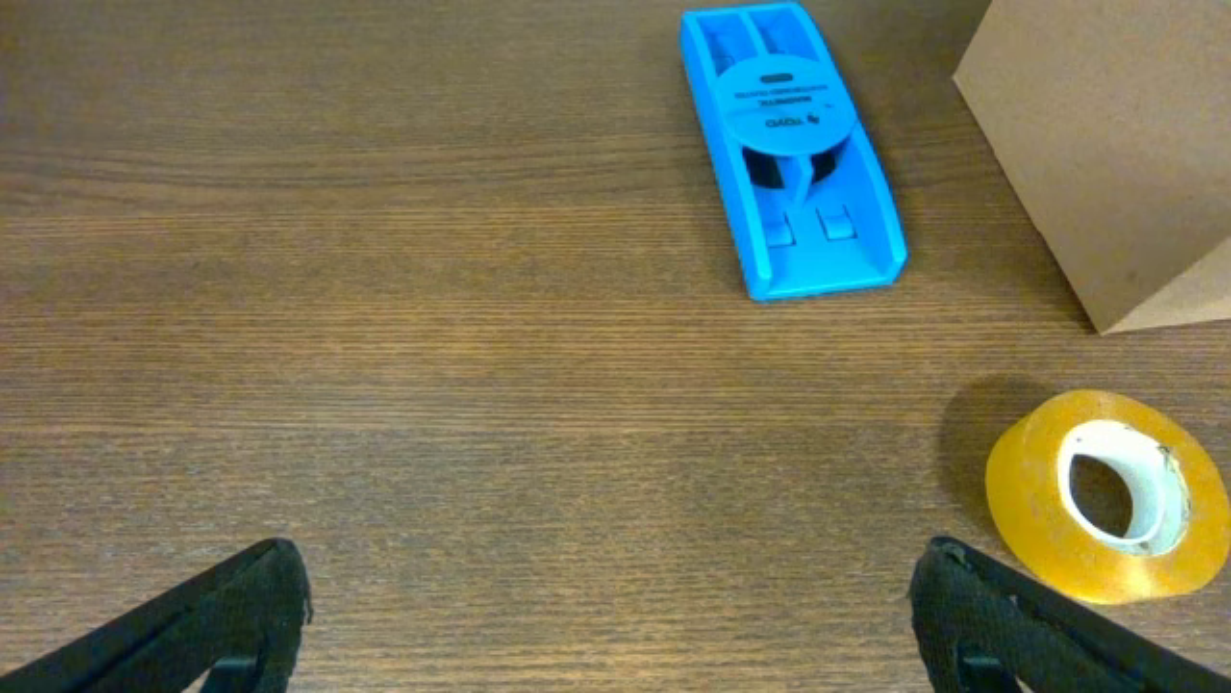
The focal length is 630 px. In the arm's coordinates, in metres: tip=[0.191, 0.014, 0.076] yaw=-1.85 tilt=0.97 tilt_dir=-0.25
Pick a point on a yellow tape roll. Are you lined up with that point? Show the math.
Yellow tape roll: at (1160, 561)
Going straight down, the gripper lands at: (626, 627)
Offset right in the picture: about 0.138 m
Offset up in the picture: about 0.015 m
Picture right, in the arm's axes = (cos(yaw), sin(yaw)) = (cos(-1.85), sin(-1.85)) = (-0.276, -0.961)
Picture up, in the arm's axes = (-sin(yaw), cos(yaw)) = (0.961, -0.276)
Move = offset right * picture right + offset up * picture up = 0.138 * (-0.276, -0.961) + 0.015 * (0.961, -0.276) = (-0.024, -0.137) m
Target = tip + move = (0.191, 0.014) + (-0.024, -0.137) = (0.167, -0.123) m
Distance to move = sqrt((-0.024)^2 + (-0.137)^2) = 0.139 m
Lined up (within 0.02 m)? 0.139 >= 0.02, so no
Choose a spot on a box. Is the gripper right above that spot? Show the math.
Box: at (1091, 77)
Going straight down, the gripper lands at: (626, 627)
Offset right in the picture: about 0.149 m
Offset up in the picture: about 0.155 m
Picture right, in the arm's axes = (cos(yaw), sin(yaw)) = (cos(-1.85), sin(-1.85)) = (-0.276, -0.961)
Picture up, in the arm's axes = (-sin(yaw), cos(yaw)) = (0.961, -0.276)
Move = offset right * picture right + offset up * picture up = 0.149 * (-0.276, -0.961) + 0.155 * (0.961, -0.276) = (0.108, -0.186) m
Target = tip + move = (0.191, 0.014) + (0.108, -0.186) = (0.299, -0.172) m
Distance to move = sqrt(0.108^2 + (-0.186)^2) = 0.215 m
Lined up (within 0.02 m)? 0.215 >= 0.02, so no
